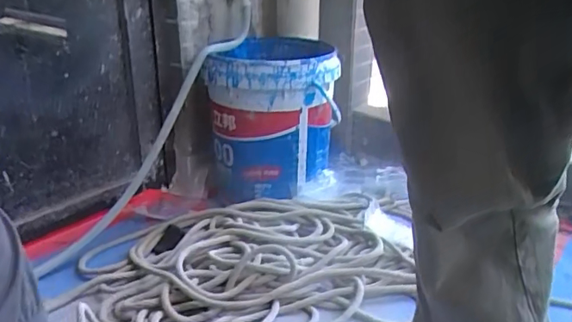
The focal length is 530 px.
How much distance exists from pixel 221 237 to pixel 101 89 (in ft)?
1.385

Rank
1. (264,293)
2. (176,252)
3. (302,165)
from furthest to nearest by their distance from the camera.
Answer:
1. (302,165)
2. (176,252)
3. (264,293)

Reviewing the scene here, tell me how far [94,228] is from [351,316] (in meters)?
0.565

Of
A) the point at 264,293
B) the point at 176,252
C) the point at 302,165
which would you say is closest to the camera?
the point at 264,293

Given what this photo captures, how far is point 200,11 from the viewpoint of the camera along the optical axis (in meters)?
1.100

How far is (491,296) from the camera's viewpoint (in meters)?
0.499

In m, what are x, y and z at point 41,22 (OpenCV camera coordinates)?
(-1.165, -0.660, 2.514)

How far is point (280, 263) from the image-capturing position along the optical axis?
919mm

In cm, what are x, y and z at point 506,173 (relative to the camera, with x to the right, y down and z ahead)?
(16.2, 0.9, 38.7)

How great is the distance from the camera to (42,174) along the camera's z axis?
1.052 m

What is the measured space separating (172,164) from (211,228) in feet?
0.938

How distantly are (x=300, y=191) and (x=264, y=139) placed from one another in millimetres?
135

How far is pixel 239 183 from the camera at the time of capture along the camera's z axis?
1.160 meters

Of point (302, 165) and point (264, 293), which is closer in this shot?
point (264, 293)

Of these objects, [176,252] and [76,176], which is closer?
[176,252]

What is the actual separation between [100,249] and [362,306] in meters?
0.528

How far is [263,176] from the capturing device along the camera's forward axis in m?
1.108

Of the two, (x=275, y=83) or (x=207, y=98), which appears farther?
(x=207, y=98)

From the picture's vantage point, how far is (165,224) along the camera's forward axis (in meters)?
1.105

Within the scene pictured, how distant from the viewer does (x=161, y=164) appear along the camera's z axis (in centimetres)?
125.9

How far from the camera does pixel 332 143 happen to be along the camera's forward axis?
4.462ft

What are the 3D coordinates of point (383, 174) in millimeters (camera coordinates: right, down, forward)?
(222, 30, 1198)

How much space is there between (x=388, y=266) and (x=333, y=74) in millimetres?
387
